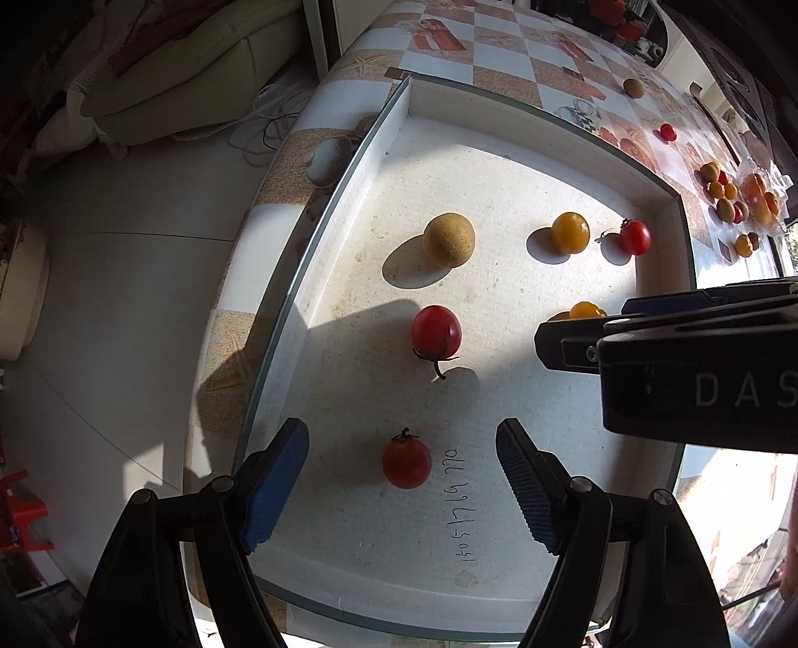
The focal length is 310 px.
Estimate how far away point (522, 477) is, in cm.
8.4
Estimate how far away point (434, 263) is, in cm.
15.1
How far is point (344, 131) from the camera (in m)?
0.167
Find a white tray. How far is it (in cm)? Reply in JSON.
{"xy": [358, 550], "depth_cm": 12.6}
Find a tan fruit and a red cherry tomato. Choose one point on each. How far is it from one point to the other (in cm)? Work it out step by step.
Tan fruit: at (450, 239), depth ~ 12.8 cm
Red cherry tomato: at (405, 457), depth ~ 11.9 cm
Difference across the image ~ 9.4 cm
Depth difference = 12.8 - 11.9 = 0.9 cm
Distance = sqrt(difference across the image**2 + depth difference**2) = sqrt(9.4**2 + 0.9**2) = 9.4 cm
